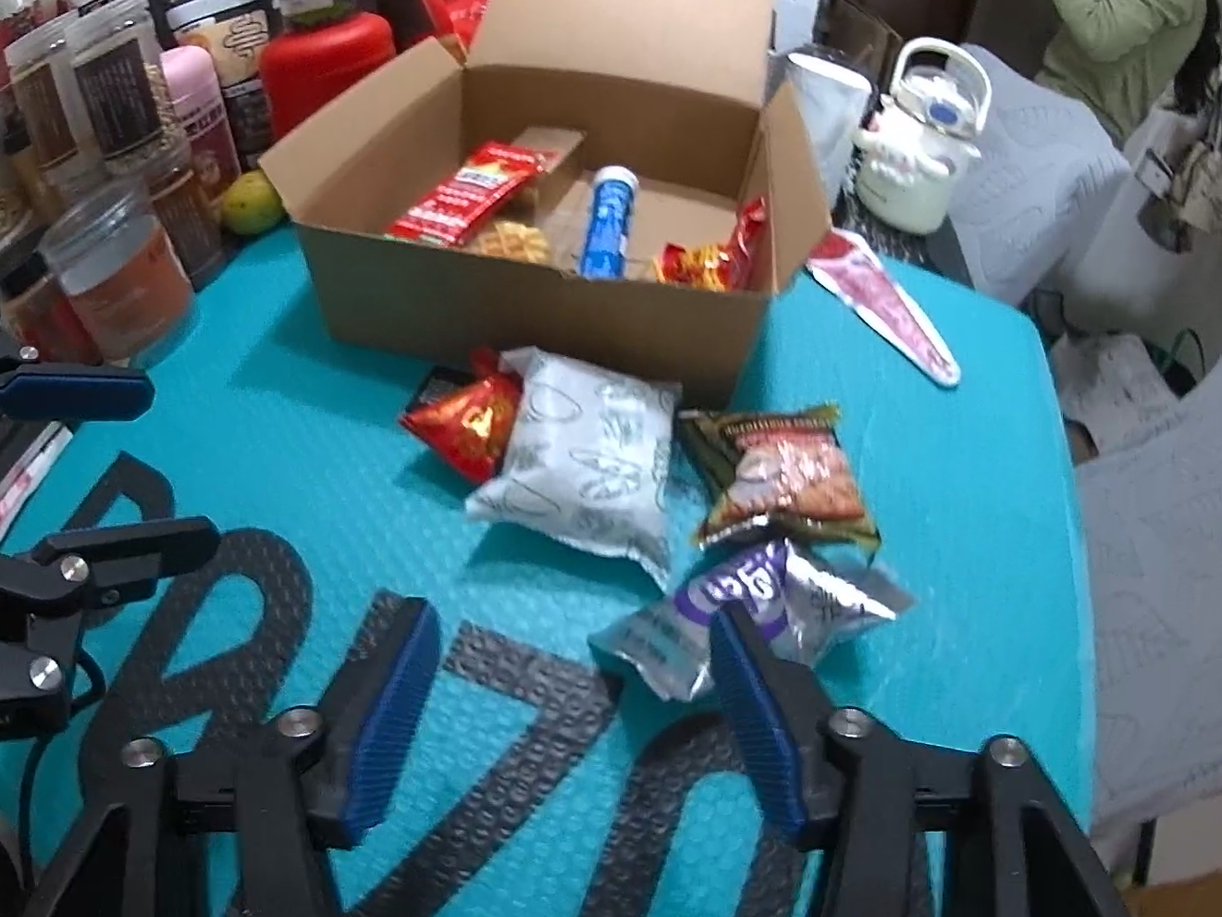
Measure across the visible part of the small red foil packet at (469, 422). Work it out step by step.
True size ≈ 5.3 cm
Edges: (437, 456), (517, 373)
Apparent size = √((517 − 437)² + (456 − 373)²) = 115 px
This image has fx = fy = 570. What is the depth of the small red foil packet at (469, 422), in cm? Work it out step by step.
Distance = focal length × true size ÷ apparent size = 570 × 5.3 ÷ 115 = 26.3 cm
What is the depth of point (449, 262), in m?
0.234
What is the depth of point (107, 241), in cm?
22.6
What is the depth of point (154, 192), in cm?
26.9
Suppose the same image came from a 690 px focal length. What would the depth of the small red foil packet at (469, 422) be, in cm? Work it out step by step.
Distance = focal length × true size ÷ apparent size = 690 × 5.3 ÷ 115 = 31.8 cm
